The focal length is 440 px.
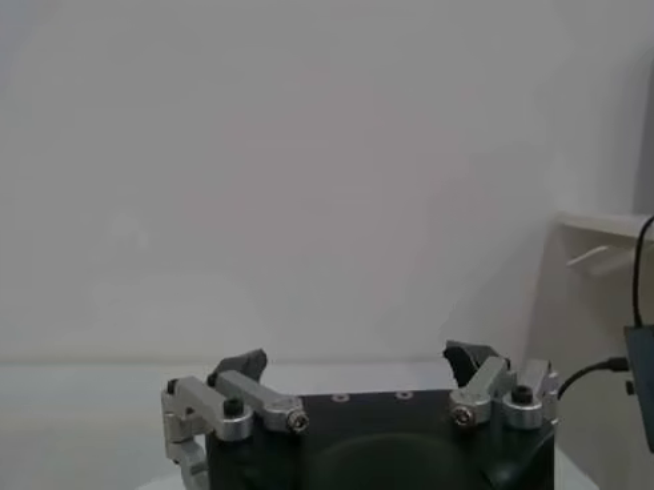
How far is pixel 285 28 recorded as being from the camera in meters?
0.55

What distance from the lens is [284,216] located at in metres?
0.58

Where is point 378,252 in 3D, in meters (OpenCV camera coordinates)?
(0.071, 0.010, 0.596)

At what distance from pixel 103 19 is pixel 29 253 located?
0.31 meters

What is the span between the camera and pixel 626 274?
0.53 metres

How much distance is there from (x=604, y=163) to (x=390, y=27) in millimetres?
341

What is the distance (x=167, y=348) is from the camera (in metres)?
0.60

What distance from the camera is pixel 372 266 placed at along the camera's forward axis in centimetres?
59.8

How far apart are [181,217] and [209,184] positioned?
0.06m

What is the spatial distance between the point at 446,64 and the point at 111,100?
16.71 inches

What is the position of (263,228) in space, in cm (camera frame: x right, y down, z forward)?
(-8.4, -2.2, 58.2)

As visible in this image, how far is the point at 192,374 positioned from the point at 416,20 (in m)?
0.54

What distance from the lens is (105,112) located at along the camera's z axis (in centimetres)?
54.9

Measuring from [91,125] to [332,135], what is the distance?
0.987 feet

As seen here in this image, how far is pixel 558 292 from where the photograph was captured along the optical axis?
2.008ft

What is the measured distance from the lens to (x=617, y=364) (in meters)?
0.42

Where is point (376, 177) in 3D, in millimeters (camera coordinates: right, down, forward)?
(65, -88, 580)

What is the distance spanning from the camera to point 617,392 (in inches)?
22.55
